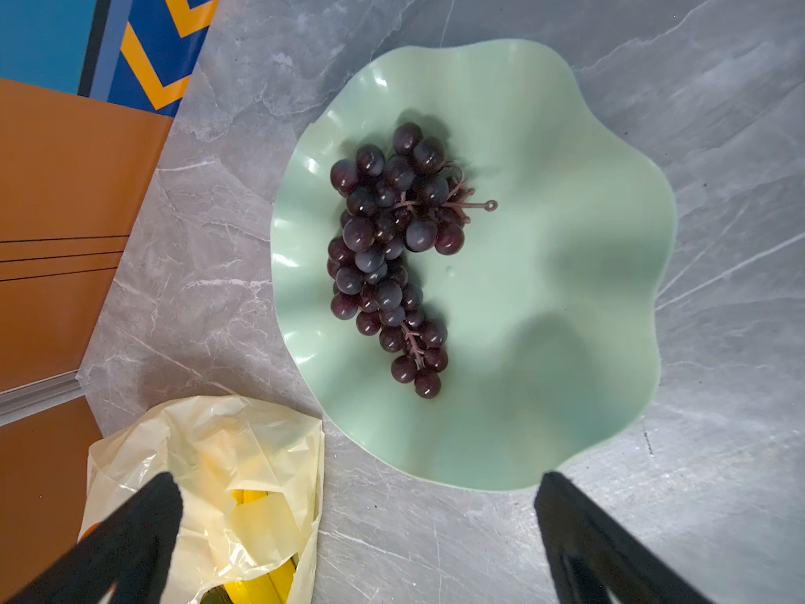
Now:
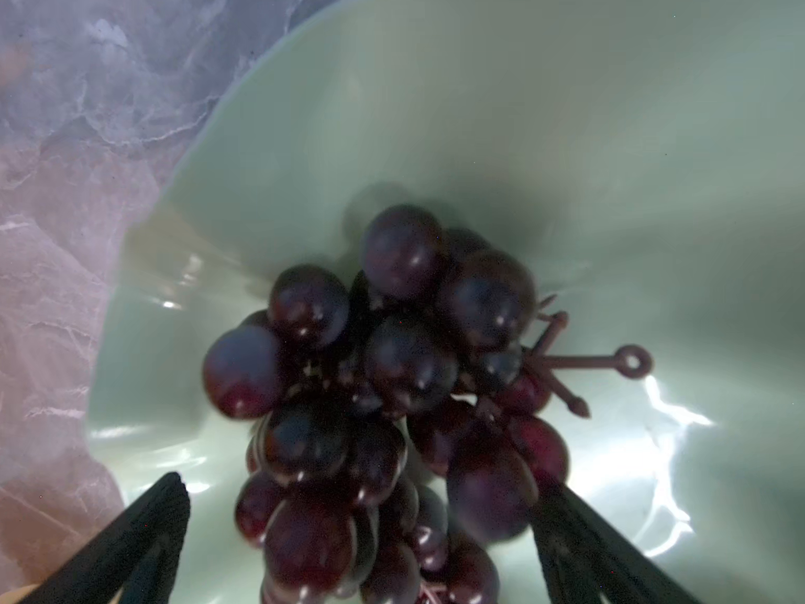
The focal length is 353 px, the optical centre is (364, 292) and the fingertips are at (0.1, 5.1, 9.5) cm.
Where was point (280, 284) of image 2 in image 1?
[359, 151]
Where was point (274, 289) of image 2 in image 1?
[357, 153]
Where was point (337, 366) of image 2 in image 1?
[377, 185]
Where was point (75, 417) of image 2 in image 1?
[217, 284]
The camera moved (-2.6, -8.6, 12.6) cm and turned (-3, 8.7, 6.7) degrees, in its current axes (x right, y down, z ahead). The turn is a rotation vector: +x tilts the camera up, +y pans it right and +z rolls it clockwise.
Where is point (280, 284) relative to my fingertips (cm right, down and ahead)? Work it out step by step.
Same point in image 1: (359, 151)
Lens distortion: small, but non-square pixels can throw off triangulation
Depth ≈ 7.7 cm
Right of the camera = (x - centre x) · depth / focal length = (280 - 364) · 7.7 / 353 = -1.8 cm
Down from the camera = (y - centre y) · depth / focal length = (284 - 292) · 7.7 / 353 = -0.2 cm
From the fingertips = (right, down, depth) - fingertips = (-1.8, -0.2, 7.7) - (0.1, 5.1, 9.5) = (-1.9, -5.3, -1.8) cm
Between the fingers? no
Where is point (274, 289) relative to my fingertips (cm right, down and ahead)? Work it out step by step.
Same point in image 1: (357, 153)
Lens distortion: small, but non-square pixels can throw off triangulation
Depth ≈ 7.7 cm
Right of the camera = (x - centre x) · depth / focal length = (274 - 364) · 7.7 / 353 = -2.0 cm
Down from the camera = (y - centre y) · depth / focal length = (289 - 292) · 7.7 / 353 = -0.1 cm
From the fingertips = (right, down, depth) - fingertips = (-2.0, -0.1, 7.7) - (0.1, 5.1, 9.5) = (-2.1, -5.2, -1.8) cm
Between the fingers? no
